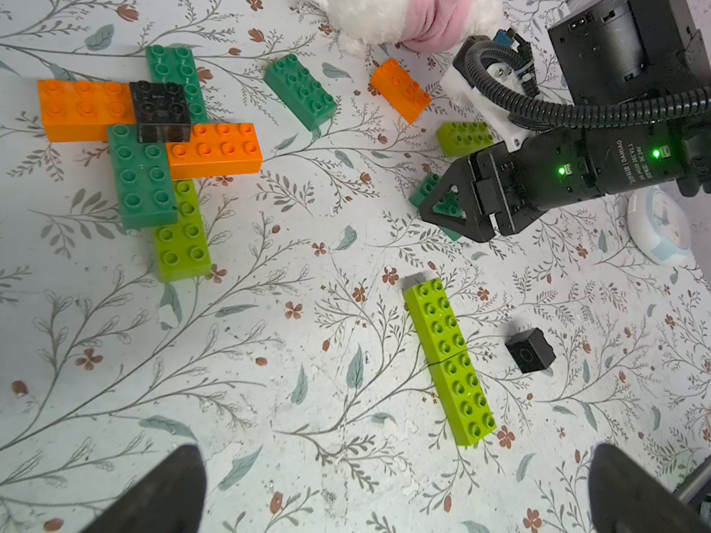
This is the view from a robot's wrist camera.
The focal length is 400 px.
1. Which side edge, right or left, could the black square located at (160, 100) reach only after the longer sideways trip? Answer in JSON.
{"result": "right"}
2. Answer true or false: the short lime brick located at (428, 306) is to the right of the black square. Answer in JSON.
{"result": "true"}
